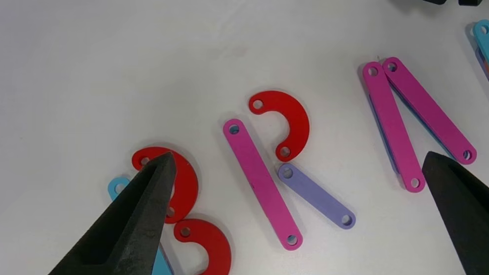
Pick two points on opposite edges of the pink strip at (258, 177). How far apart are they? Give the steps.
Physical size ~ 13.2 cm
Endpoints: (228, 120), (296, 249)
Size in the image = sqrt((296 - 228)**2 + (249 - 120)**2) = 146 px
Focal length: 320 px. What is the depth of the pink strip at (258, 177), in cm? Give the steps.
Depth = focal length * physical size / size in the image = 320 * 13.2 / 146 = 28.9 cm
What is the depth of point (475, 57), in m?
0.321
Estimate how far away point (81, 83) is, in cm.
28.7
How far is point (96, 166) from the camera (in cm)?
28.6
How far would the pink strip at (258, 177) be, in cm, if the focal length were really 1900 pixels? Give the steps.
Depth = focal length * physical size / size in the image = 1900 * 13.2 / 146 = 171.8 cm
